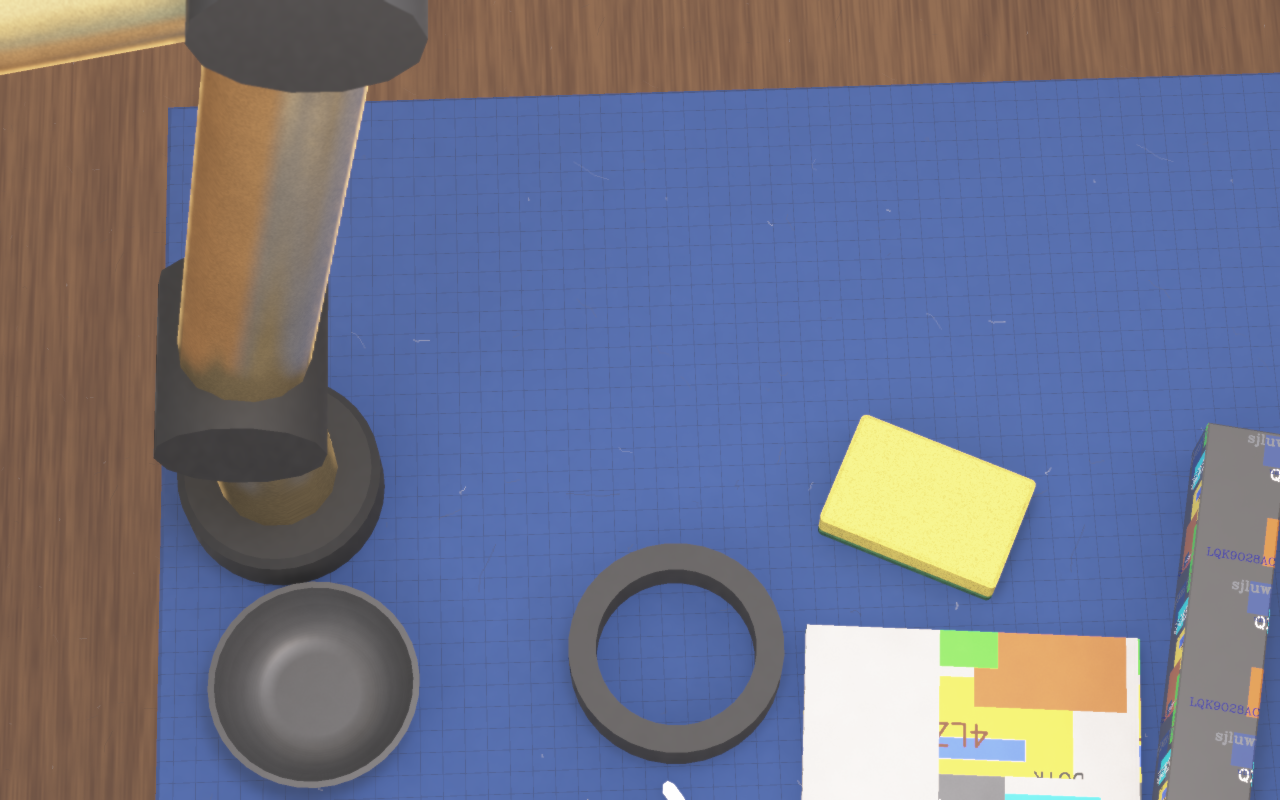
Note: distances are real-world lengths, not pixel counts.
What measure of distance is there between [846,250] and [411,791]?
34.8 centimetres

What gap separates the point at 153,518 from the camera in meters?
2.424

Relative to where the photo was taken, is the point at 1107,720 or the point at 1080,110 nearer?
the point at 1107,720

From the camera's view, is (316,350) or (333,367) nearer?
(316,350)

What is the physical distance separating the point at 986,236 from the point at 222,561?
1.358 feet

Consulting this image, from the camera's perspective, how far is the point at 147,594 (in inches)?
94.59

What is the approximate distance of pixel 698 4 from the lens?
2576 mm

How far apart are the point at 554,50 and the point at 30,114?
442mm

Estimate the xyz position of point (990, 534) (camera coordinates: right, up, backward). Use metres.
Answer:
(0.167, -0.064, -1.450)

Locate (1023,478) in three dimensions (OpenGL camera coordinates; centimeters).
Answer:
(18.4, -3.8, -146.0)

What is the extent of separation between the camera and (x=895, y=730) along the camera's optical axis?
56.43 inches

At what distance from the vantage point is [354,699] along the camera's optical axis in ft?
4.738

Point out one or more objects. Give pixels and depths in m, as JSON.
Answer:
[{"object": "sponge", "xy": [926, 507], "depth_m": 1.455}, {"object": "bowl", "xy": [313, 684], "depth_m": 1.447}]

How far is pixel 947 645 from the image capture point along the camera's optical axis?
4.748 ft

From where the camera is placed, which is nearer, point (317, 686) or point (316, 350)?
point (316, 350)

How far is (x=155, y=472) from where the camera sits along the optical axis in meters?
2.436

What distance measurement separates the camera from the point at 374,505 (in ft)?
4.762

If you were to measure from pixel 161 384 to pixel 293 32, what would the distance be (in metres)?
0.398
